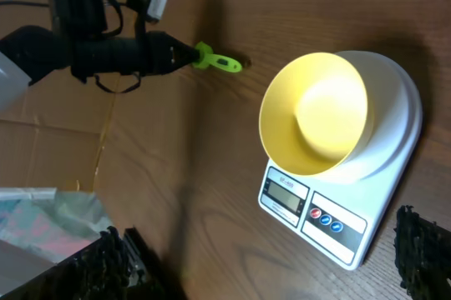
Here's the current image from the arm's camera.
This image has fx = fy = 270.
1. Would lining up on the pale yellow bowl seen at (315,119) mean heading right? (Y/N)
Y.
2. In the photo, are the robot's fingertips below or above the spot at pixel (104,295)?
In the photo, the robot's fingertips are above the spot at pixel (104,295).
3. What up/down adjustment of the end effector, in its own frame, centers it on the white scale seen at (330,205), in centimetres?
You'd move 10.9 cm down.
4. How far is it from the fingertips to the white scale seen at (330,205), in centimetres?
roughly 22.2 cm
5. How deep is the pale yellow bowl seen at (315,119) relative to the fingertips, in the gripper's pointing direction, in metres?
About 0.214 m along the axis.
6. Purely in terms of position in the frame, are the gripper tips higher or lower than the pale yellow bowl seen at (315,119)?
The gripper tips are lower in the frame.
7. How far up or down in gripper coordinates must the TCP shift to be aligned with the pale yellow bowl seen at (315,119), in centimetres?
It's 2.4 cm down.
